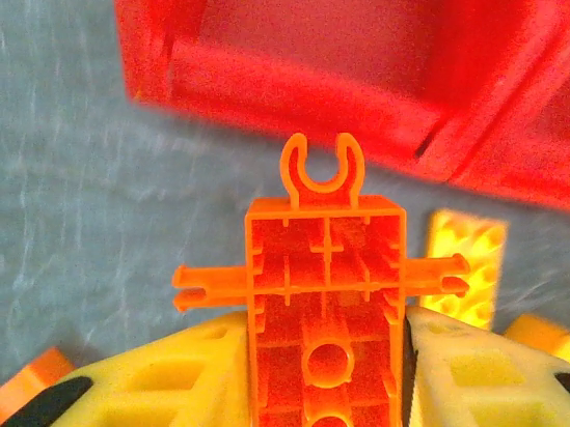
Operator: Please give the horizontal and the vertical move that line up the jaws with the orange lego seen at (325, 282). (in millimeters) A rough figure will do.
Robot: 1 millimetre left and 20 millimetres up should do it.
